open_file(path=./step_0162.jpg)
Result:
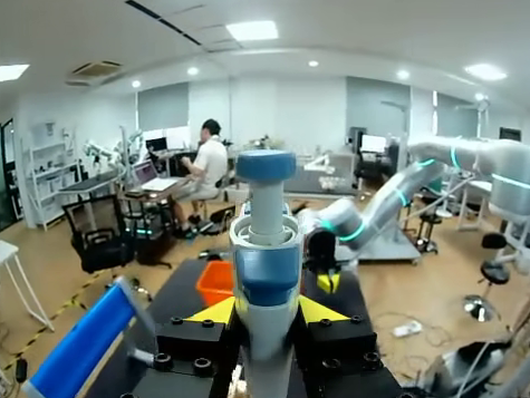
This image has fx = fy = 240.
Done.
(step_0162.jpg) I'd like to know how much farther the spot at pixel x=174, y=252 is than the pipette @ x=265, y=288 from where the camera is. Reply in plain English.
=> The extra depth of the spot at pixel x=174, y=252 over the pipette @ x=265, y=288 is 237 centimeters.
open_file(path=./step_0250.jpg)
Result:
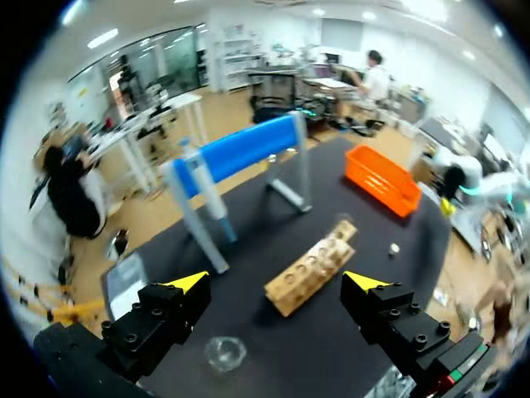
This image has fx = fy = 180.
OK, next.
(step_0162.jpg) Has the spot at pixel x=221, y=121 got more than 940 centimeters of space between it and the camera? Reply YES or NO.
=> NO
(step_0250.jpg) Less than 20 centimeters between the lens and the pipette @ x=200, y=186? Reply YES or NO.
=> NO
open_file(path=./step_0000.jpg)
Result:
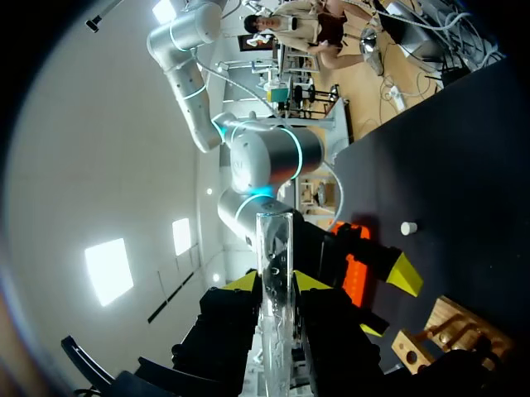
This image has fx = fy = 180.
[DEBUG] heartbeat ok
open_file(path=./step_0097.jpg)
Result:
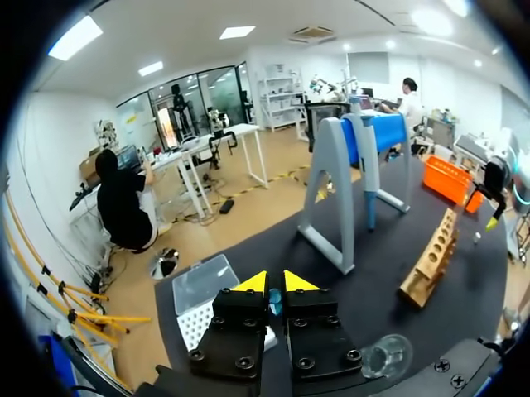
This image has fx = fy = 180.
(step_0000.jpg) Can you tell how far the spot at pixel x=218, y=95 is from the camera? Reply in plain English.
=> Along the camera's viewing axis, the spot at pixel x=218, y=95 is 449 centimeters out.
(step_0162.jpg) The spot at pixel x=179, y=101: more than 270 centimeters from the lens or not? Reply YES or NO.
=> YES
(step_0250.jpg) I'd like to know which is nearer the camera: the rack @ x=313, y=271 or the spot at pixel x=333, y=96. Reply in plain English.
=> Between the rack @ x=313, y=271 and the spot at pixel x=333, y=96, the one more in the foreground is the rack @ x=313, y=271.
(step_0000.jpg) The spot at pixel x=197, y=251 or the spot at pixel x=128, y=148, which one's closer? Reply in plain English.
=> Out of the spot at pixel x=128, y=148 and the spot at pixel x=197, y=251, closest to the camera is the spot at pixel x=128, y=148.
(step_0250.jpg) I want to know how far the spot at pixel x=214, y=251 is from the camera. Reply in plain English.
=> The camera sees the spot at pixel x=214, y=251 at a depth of 36 centimeters.
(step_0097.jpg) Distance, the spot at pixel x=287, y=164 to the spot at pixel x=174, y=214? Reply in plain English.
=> The spot at pixel x=174, y=214 lies at a distance from the spot at pixel x=287, y=164 of about 171 centimeters.
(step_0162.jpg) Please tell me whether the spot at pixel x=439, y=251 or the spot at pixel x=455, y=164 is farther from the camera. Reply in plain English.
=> Looking at the spot at pixel x=439, y=251 and the spot at pixel x=455, y=164, the one further back is the spot at pixel x=439, y=251.
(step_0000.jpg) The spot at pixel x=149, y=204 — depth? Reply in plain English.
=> The distance between the lens and the spot at pixel x=149, y=204 is 199 centimeters.
